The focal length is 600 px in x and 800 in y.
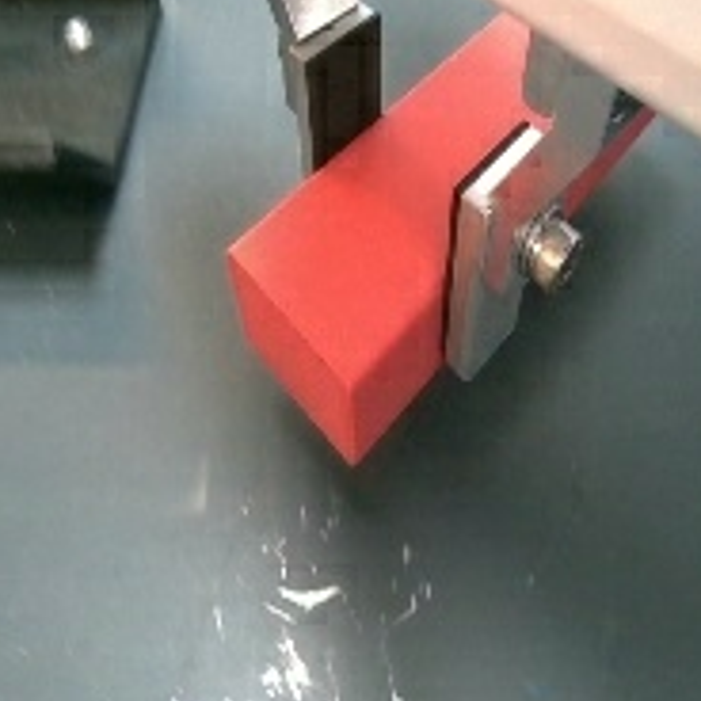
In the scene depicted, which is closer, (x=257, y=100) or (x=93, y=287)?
(x=93, y=287)

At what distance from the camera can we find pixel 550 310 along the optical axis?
0.182 metres

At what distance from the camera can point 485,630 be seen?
0.142m

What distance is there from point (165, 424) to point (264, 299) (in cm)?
6.3

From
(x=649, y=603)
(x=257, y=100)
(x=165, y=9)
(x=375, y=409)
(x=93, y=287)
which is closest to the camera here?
(x=375, y=409)

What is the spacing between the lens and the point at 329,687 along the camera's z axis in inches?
5.42

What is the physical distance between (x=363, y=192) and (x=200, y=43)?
0.142 meters

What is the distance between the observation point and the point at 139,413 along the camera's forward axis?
0.171m

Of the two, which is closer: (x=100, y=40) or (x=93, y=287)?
(x=93, y=287)

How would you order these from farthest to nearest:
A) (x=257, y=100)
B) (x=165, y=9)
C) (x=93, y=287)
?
(x=165, y=9) → (x=257, y=100) → (x=93, y=287)

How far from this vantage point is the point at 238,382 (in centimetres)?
17.4

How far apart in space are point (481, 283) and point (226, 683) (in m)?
0.091

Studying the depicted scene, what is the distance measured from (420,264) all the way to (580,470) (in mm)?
71

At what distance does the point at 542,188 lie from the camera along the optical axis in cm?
10.4

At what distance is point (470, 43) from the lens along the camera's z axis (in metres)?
0.158

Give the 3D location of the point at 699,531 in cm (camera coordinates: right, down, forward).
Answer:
(9.2, 3.6, 15.0)

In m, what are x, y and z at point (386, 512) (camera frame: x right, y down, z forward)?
(0.010, 0.032, 0.156)

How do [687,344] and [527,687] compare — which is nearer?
[527,687]

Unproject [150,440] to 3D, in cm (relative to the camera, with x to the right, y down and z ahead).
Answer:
(-5.5, 1.9, 16.7)

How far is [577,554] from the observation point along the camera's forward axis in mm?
149

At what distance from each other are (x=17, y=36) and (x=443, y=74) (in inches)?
6.95

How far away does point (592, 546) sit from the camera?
0.149 metres
